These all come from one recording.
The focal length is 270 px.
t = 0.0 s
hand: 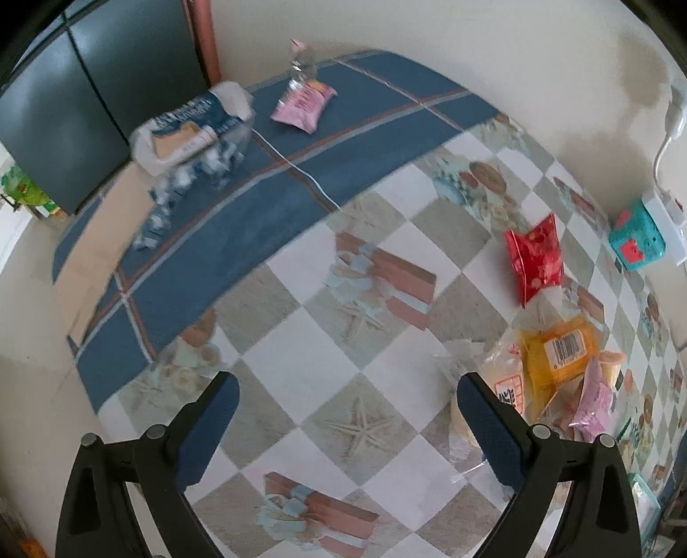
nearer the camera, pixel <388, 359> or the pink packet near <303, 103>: pixel <388, 359>
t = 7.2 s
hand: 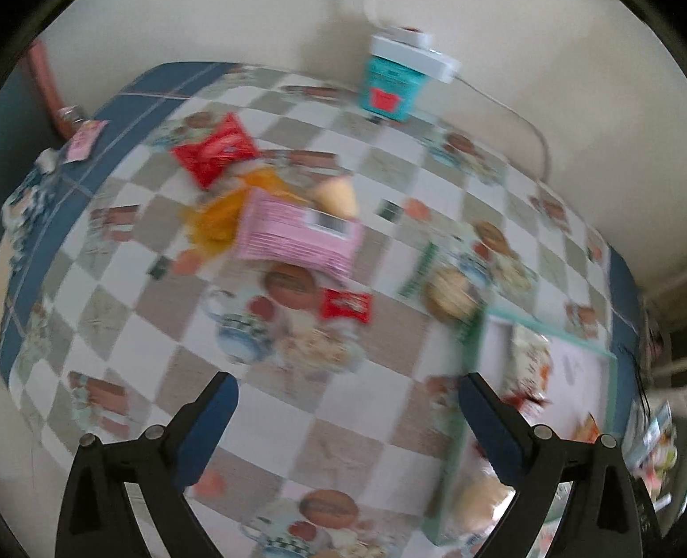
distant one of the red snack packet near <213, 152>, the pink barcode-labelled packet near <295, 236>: the red snack packet
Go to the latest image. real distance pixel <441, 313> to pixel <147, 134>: 46 cm
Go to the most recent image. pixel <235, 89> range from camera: 34 cm
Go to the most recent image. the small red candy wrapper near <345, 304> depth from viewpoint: 22 cm
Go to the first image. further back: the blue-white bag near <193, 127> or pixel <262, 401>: the blue-white bag near <193, 127>
